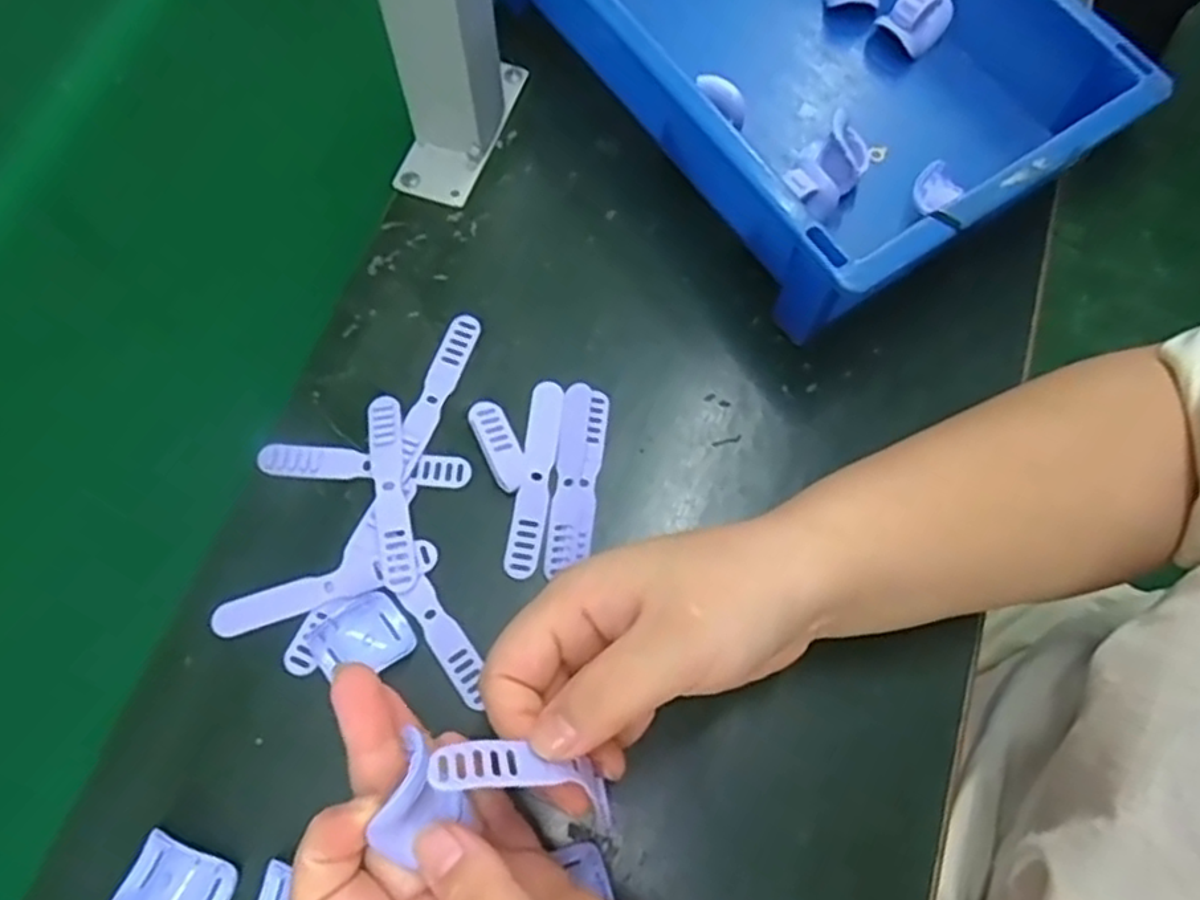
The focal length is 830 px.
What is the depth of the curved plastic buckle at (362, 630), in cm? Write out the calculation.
Opposite edges: (314, 664), (405, 616)
Physical span ≈ 4.3 cm
Apparent span = sqrt((405 - 314)^2 + (664 - 616)^2) = 103 px
Distance from the camera = focal length * physical span / apparent span = 830 * 4.3 / 103 = 34.7 cm
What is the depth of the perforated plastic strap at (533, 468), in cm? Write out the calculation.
Opposite edges: (551, 381), (518, 579)
Physical span ≈ 9.1 cm
Apparent span = sqrt((551 - 518)^2 + (579 - 381)^2) = 201 px
Distance from the camera = focal length * physical span / apparent span = 830 * 9.1 / 201 = 37.6 cm
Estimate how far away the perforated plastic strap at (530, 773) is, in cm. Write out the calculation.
Opposite edges: (429, 758), (610, 806)
Physical span ≈ 5.5 cm
Apparent span = sqrt((610 - 429)^2 + (806 - 758)^2) = 187 px
Distance from the camera = focal length * physical span / apparent span = 830 * 5.5 / 187 = 24.4 cm
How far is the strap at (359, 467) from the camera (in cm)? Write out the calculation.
Opposite edges: (256, 462), (472, 476)
Physical span ≈ 9.8 cm
Apparent span = sqrt((472 - 256)^2 + (476 - 462)^2) = 216 px
Distance from the camera = focal length * physical span / apparent span = 830 * 9.8 / 216 = 37.7 cm
